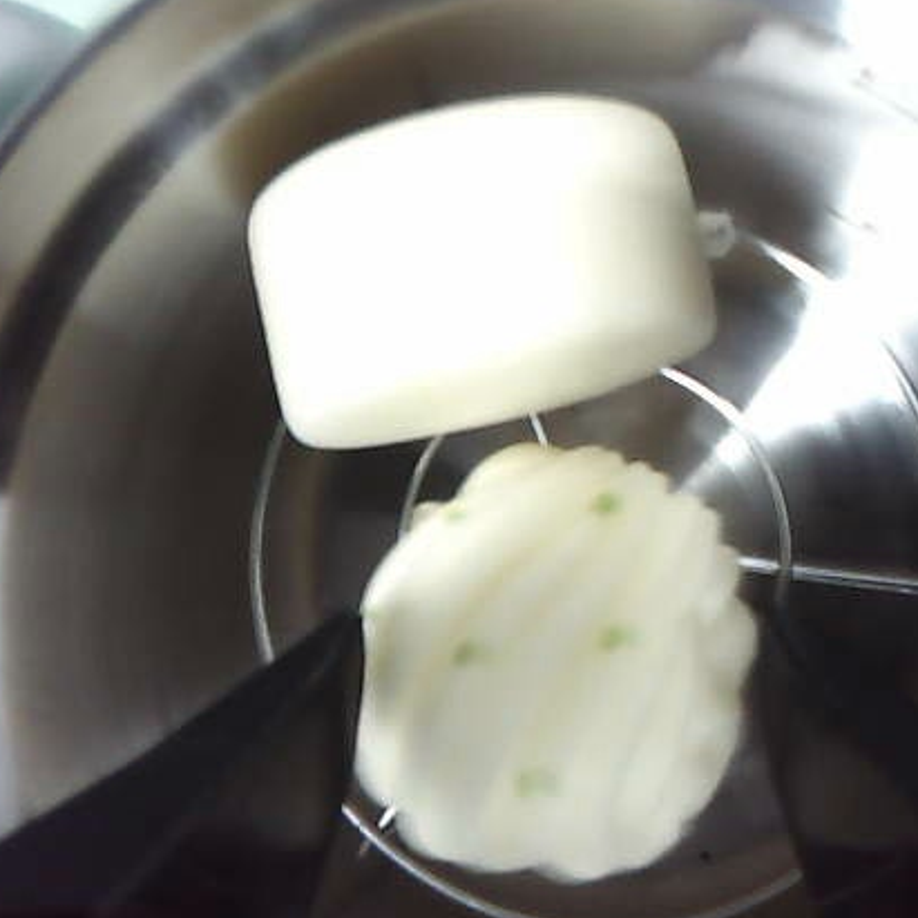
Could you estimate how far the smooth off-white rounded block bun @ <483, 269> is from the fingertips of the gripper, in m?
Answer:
0.05 meters
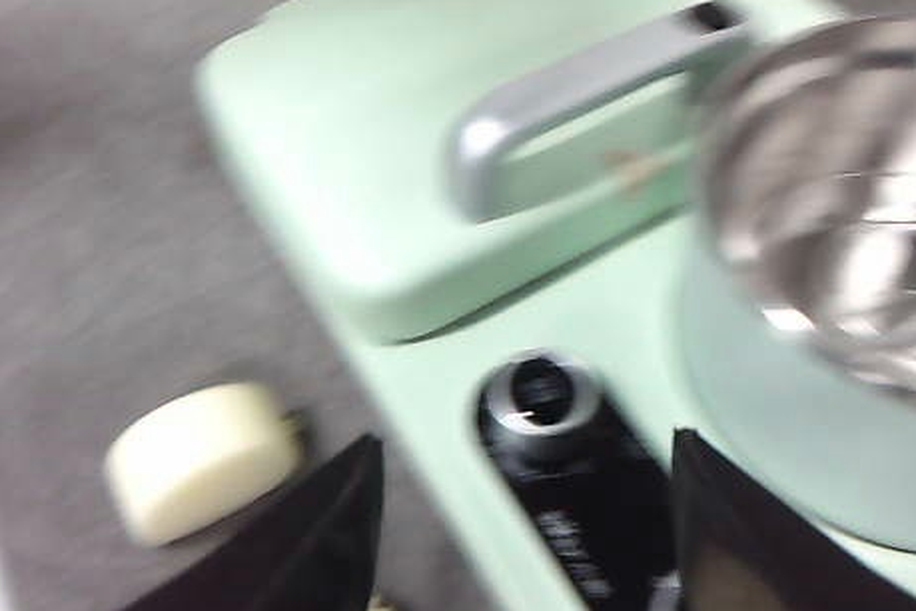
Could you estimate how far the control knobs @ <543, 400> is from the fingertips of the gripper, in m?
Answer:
0.17 meters
